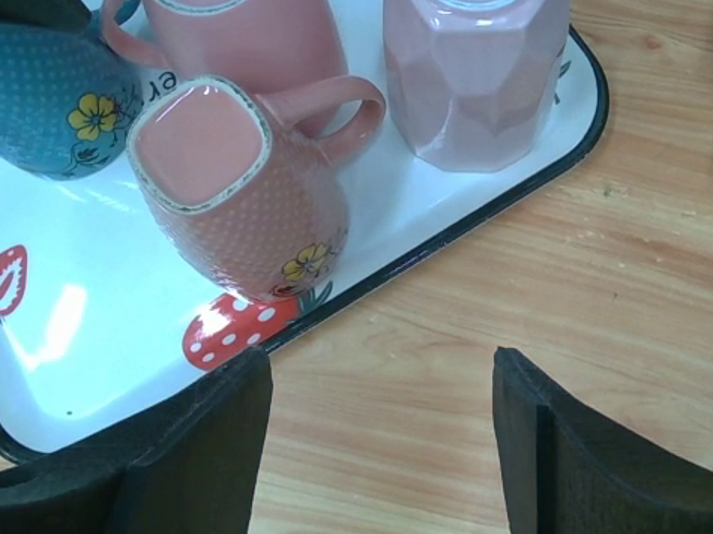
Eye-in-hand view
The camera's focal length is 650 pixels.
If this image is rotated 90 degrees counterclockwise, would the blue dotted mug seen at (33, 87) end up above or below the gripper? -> below
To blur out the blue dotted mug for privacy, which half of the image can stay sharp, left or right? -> right
